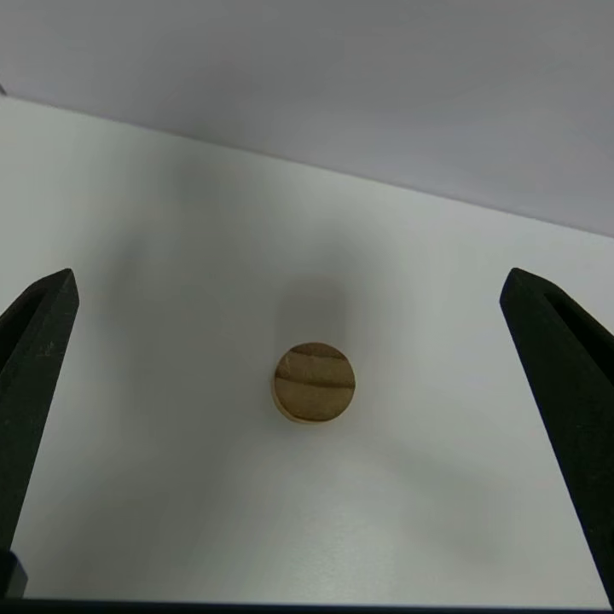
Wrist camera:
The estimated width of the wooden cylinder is 1.4 in.
